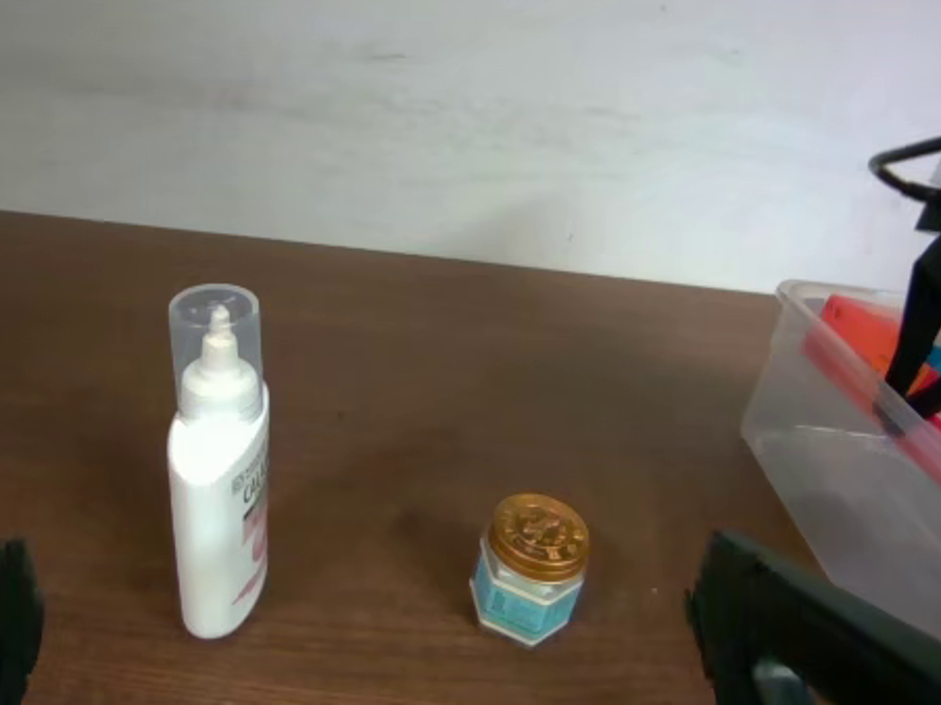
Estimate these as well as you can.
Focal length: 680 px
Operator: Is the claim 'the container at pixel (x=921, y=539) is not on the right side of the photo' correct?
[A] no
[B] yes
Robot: [A]
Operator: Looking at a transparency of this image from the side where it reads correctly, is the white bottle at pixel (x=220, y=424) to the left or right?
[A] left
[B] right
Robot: [A]
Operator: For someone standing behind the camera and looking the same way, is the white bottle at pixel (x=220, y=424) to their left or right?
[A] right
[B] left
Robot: [B]
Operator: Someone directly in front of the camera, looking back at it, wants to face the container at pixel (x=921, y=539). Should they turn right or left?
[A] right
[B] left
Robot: [B]
